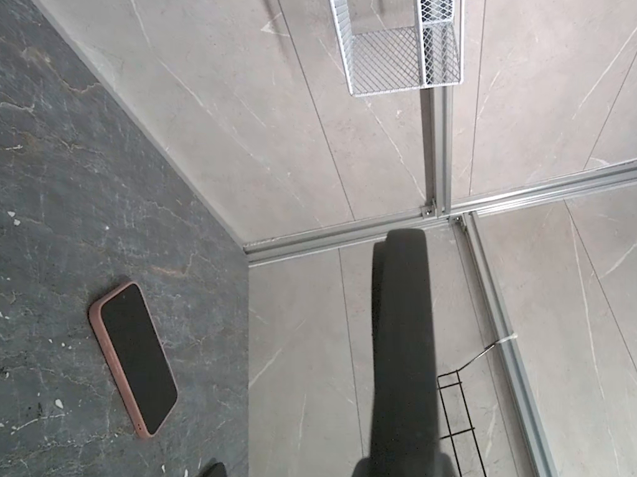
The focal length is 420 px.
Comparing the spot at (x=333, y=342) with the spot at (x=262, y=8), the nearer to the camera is the spot at (x=262, y=8).
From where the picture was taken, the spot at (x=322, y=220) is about 88.9 cm away.
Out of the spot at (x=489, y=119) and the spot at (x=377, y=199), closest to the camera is the spot at (x=489, y=119).
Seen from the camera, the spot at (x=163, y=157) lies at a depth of 65.7 cm.
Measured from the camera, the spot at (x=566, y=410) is 64.7 cm away.
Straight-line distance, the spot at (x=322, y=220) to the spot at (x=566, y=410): 57.3 cm.
